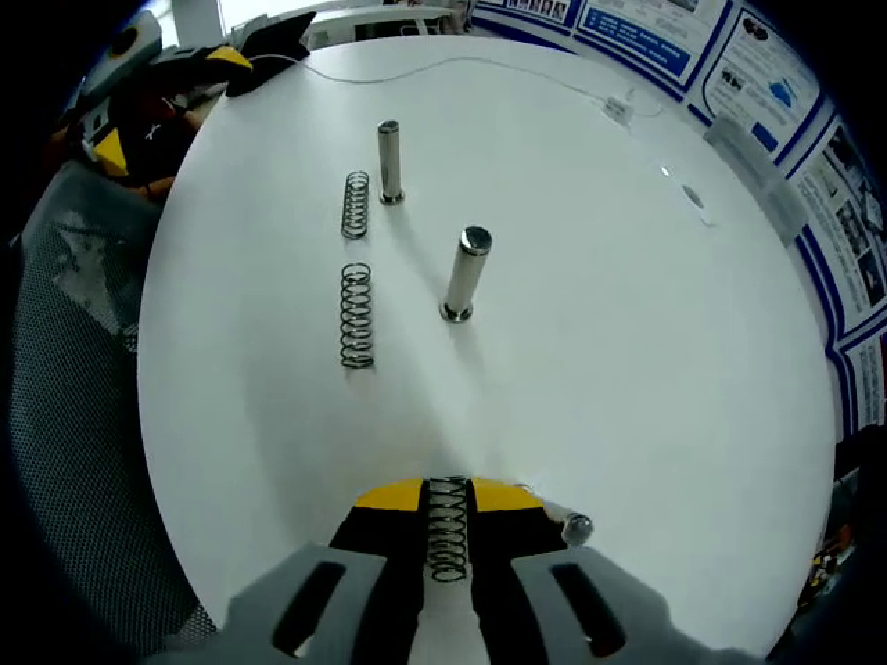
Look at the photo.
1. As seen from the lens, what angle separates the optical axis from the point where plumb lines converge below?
Roughly 22°.
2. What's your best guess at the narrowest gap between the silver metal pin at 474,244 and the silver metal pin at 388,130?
Roughly 79mm.
